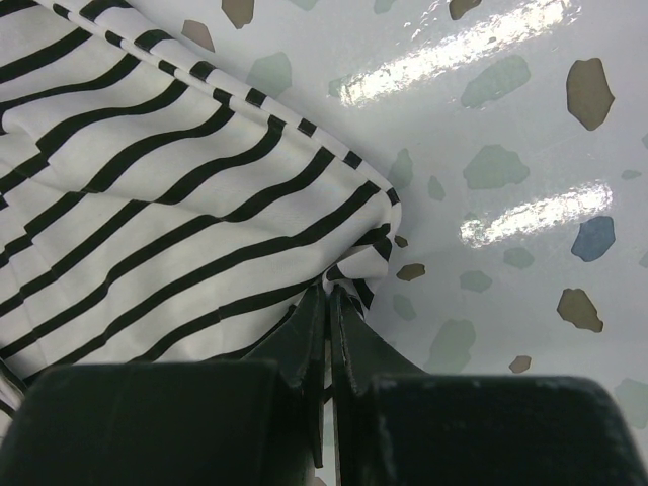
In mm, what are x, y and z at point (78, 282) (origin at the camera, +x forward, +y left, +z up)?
(176, 113, -15)

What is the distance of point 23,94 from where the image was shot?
150 millimetres

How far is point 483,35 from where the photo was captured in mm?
120

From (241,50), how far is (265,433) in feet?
0.440

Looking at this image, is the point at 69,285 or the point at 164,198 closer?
the point at 164,198

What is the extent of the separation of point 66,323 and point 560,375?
209 mm

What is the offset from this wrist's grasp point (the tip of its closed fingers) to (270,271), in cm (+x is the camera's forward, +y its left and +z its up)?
(0.5, 2.2, 0.9)

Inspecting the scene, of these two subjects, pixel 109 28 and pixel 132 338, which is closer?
pixel 109 28

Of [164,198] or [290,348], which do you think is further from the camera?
[164,198]

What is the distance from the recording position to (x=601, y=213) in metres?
0.128

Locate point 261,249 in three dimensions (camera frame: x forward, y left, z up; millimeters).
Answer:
(154, 27, 0)

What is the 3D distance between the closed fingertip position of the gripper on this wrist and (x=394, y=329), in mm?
29

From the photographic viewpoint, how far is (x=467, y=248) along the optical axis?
14.0 centimetres

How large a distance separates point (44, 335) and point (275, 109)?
0.517ft

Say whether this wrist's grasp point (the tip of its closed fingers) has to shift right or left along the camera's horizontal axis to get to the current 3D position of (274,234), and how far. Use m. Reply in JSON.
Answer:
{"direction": "left", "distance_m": 0.020}

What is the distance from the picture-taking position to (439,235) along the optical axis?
140 millimetres

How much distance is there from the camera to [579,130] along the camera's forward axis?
0.122 metres

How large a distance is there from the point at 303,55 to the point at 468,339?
0.117 m

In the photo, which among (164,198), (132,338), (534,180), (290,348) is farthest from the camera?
(132,338)

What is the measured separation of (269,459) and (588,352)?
143 millimetres

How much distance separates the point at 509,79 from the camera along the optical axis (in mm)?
122

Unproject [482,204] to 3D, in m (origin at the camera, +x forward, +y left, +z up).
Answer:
(0.134, -0.051, 0.015)

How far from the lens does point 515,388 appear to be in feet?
0.107

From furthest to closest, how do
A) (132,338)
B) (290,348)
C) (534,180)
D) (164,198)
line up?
(132,338), (164,198), (534,180), (290,348)

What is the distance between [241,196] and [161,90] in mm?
48

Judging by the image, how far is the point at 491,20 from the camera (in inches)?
4.67

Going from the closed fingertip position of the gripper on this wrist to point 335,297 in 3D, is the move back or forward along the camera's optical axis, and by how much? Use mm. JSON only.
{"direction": "back", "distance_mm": 19}
